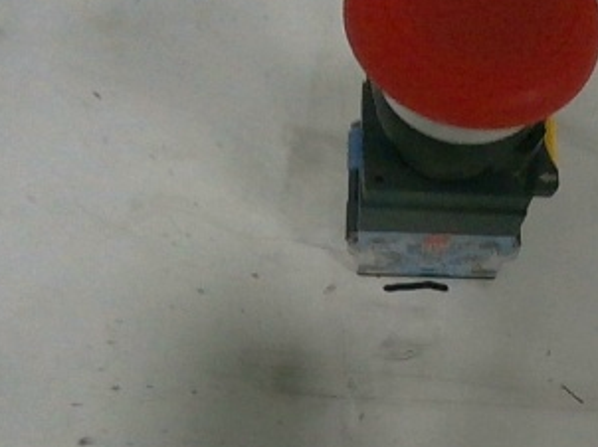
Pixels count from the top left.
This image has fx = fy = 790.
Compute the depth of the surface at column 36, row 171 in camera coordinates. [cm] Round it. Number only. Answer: 20
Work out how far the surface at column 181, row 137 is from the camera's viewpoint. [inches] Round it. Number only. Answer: 8
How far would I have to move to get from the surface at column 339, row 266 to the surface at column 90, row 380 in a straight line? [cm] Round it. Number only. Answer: 6
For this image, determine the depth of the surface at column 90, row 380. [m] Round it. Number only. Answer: 0.17
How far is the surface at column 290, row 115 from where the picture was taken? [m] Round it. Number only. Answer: 0.20
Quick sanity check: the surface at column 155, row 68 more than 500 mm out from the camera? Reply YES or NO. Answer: NO
